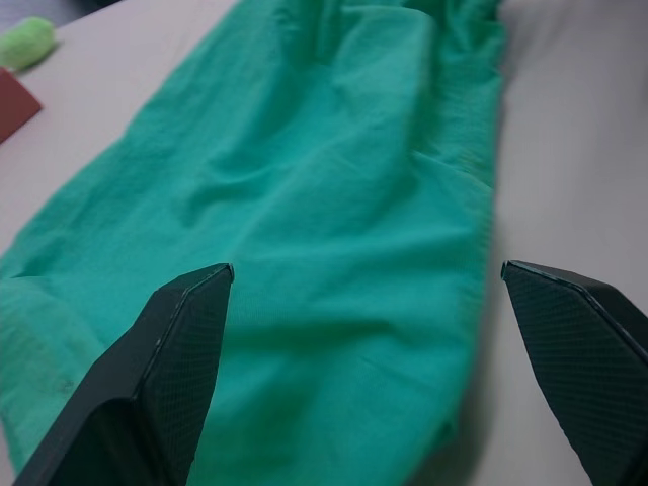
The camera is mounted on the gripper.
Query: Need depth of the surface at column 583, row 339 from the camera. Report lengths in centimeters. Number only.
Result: 7.2
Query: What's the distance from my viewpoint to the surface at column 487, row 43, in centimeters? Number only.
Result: 21.3
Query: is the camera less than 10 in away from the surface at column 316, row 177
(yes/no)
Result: Yes.
